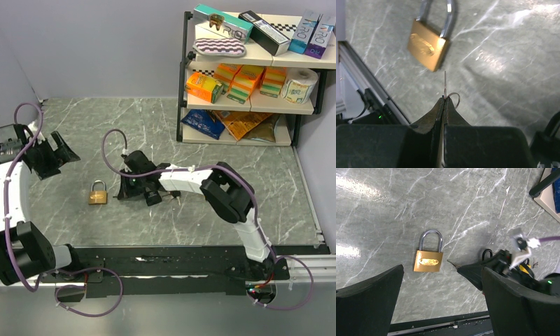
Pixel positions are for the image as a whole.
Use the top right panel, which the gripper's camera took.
Prompt: Between the thin metal key at pixel (445,85) and the surface at (464,162), what's closest to the camera?
Response: That's the surface at (464,162).

Prompt: Which is nearer to us in this shot, the surface at (506,90) or the surface at (413,145)?
Response: The surface at (413,145), it seems.

Prompt: Which one is more in the foreground, the surface at (548,145) or the surface at (377,25)?
Response: The surface at (548,145).

Prompt: Estimate depth: the surface at (499,11). [cm]
Response: Looks like 13.8cm.

Prompt: Estimate how far from the lens the surface at (374,16) is. [cm]
Response: The surface at (374,16) sits about 28.0cm away.

